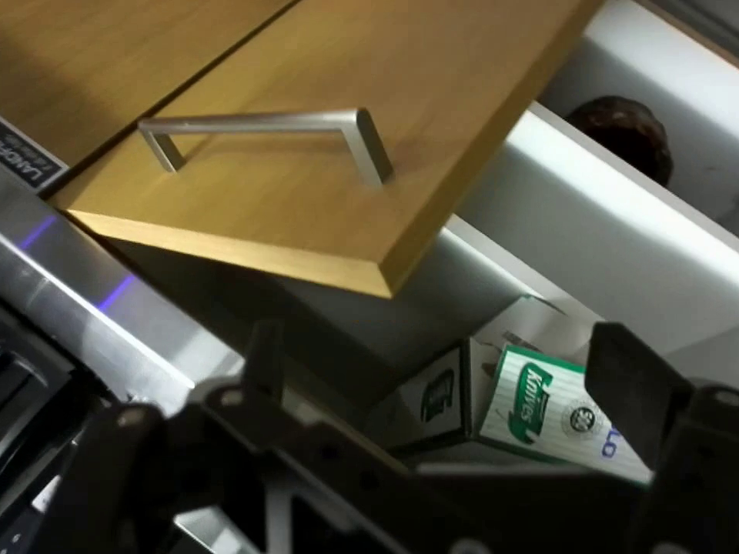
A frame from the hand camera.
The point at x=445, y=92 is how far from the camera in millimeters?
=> Roughly 296 millimeters
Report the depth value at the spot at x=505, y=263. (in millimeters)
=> Roughly 546 millimeters
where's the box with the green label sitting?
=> It's inside the open white drawer.
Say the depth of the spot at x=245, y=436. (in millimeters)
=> Roughly 101 millimeters
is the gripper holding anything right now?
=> No, the jaws are open and nothing is gripped between them.
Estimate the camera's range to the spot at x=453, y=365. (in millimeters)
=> Roughly 532 millimeters
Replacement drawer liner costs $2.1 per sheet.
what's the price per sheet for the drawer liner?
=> $2.1
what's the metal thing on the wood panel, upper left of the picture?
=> a silver bar handle
